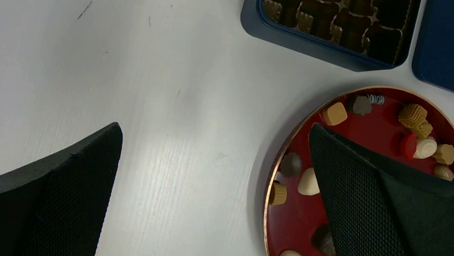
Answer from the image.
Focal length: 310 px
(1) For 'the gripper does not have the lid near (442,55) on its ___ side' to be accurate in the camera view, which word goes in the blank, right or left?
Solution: left
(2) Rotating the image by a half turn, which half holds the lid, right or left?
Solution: left
